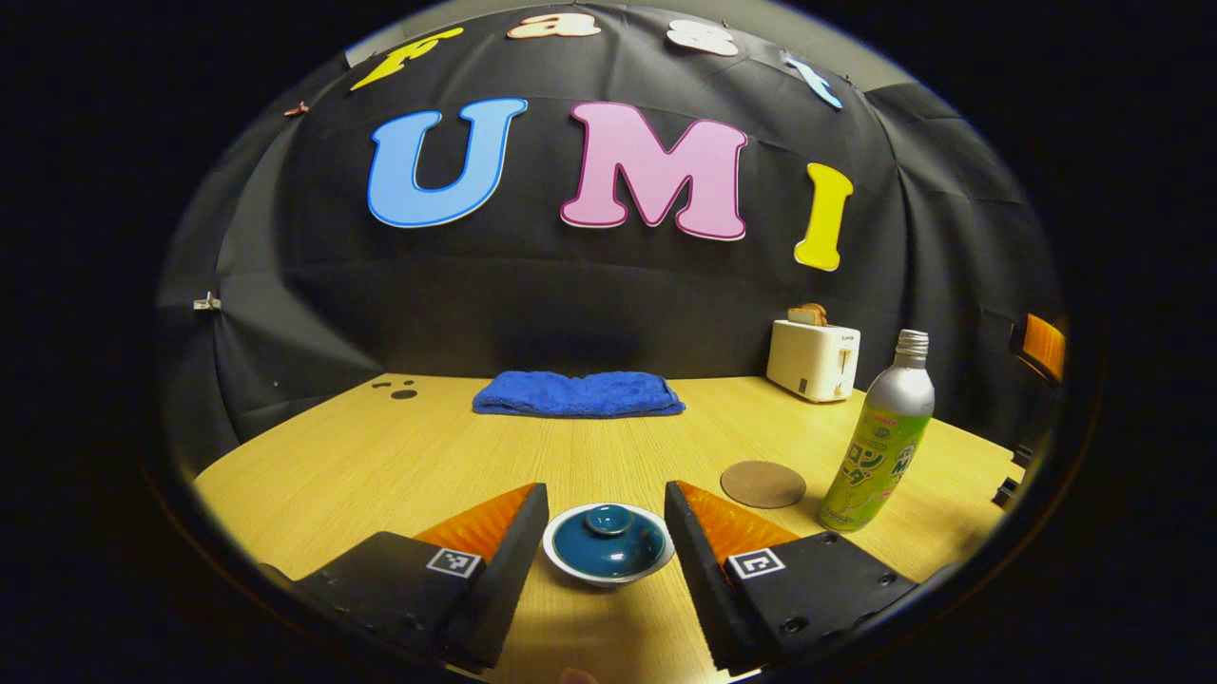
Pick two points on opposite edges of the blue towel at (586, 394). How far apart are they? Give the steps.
True span ≈ 34.1 cm
Edges: (477, 394), (675, 394)
Apparent span = 675 − 477 = 198 px
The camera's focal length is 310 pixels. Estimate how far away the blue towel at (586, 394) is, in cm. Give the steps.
Distance from the camera = focal length × true span / apparent span = 310 × 34.1 / 198 = 53.4 cm
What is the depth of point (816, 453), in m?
0.319
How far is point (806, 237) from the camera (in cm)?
58.9
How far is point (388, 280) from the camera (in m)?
0.500
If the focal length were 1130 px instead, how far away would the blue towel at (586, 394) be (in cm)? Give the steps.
Distance from the camera = focal length × true span / apparent span = 1130 × 34.1 / 198 = 194.6 cm
